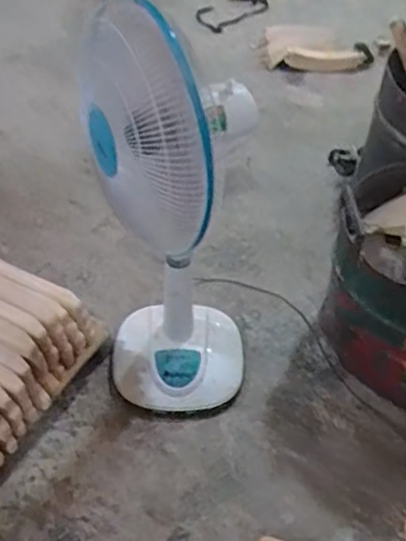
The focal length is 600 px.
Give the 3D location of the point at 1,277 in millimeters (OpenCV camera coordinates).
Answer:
(-477, 16, 1405)

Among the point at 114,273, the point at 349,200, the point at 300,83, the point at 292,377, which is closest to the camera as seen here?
the point at 349,200

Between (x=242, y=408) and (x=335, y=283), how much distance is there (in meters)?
0.394

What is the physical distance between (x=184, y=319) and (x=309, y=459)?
1.468 feet

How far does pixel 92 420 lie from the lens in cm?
146.6

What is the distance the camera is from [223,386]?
1.490 metres

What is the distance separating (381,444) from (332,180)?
1.010 meters

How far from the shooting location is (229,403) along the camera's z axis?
1.486 meters

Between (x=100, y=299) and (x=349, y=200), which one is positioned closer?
(x=349, y=200)

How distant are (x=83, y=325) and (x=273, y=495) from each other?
0.581 meters

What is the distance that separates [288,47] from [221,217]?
1075 millimetres

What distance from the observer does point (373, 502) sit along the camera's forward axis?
130.9cm

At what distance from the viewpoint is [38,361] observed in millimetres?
1320

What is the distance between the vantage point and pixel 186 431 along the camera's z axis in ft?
4.678

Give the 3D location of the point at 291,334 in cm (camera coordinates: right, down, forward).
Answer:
(24.5, 17.8, 166.5)

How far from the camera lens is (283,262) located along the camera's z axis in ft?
5.879

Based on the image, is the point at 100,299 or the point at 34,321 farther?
the point at 100,299

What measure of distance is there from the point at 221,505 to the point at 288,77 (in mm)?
1774

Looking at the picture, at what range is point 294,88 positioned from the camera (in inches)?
95.89

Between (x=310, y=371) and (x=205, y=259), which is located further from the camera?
(x=205, y=259)

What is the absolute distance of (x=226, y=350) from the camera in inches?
62.32

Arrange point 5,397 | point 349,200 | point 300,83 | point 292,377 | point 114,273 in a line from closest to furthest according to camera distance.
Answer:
point 5,397 < point 349,200 < point 292,377 < point 114,273 < point 300,83

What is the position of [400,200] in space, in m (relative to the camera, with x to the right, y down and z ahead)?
(0.502, -0.178, 1.553)
